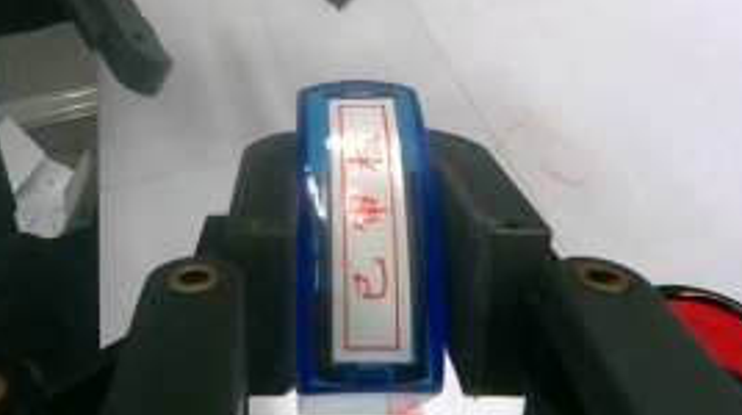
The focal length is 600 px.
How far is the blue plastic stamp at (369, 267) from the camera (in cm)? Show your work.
True size ≈ 4.7 cm
Edge pixels: (369, 84), (369, 413)
Apparent size = 413 - 84 = 329 px
Depth = focal length × true size / apparent size = 600 × 4.7 / 329 = 8.6 cm
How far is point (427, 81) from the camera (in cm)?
33.7
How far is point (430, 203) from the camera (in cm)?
8.5
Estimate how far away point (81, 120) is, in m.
1.253
